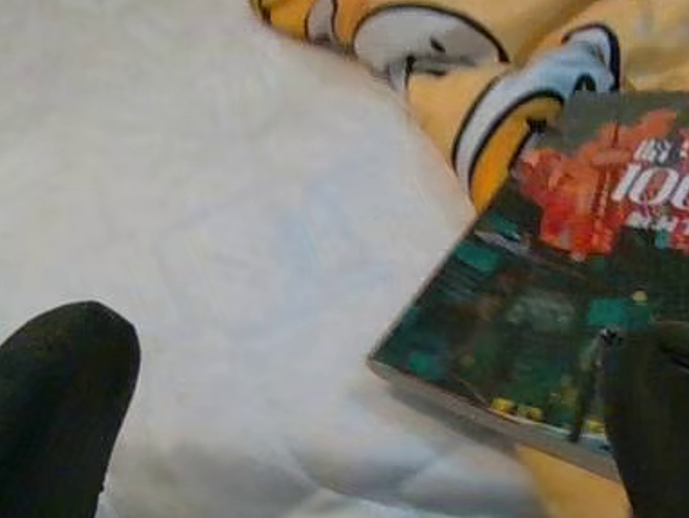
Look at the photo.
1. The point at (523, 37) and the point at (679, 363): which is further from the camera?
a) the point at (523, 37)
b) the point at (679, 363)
a
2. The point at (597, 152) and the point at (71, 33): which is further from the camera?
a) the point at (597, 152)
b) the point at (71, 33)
b
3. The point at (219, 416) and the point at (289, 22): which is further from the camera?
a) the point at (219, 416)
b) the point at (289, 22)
b
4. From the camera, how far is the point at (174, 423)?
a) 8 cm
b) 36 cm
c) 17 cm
b
